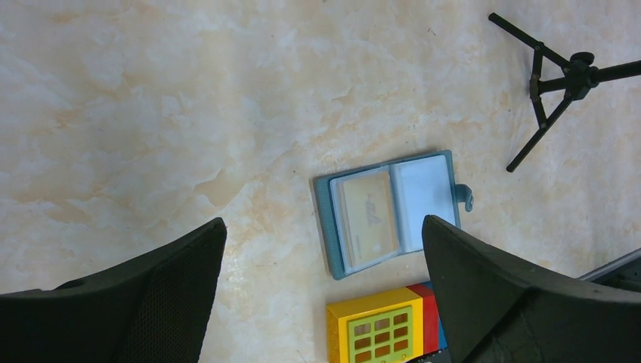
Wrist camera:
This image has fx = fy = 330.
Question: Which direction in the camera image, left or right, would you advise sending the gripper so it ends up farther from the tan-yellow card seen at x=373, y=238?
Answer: Left.

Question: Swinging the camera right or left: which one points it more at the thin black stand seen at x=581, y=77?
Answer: Right.

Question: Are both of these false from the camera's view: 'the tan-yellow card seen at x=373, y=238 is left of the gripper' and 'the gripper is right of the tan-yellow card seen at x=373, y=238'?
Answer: Yes.

